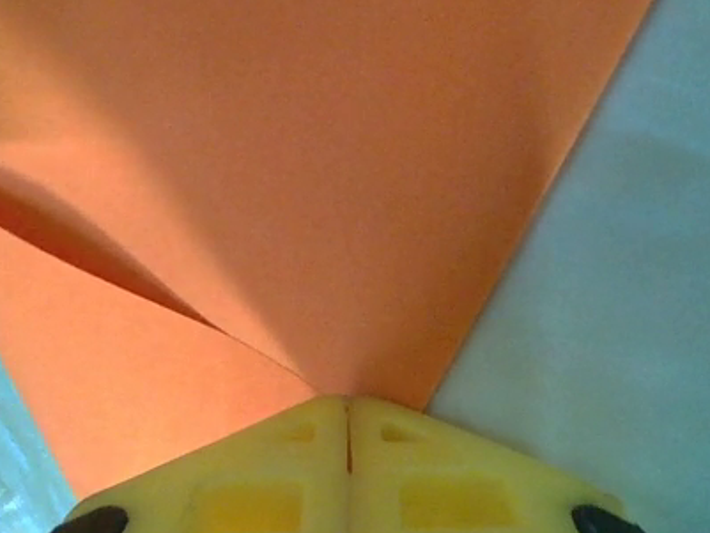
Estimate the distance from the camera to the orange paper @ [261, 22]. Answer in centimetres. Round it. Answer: 8 cm
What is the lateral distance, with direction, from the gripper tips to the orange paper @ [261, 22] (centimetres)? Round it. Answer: left 1 cm
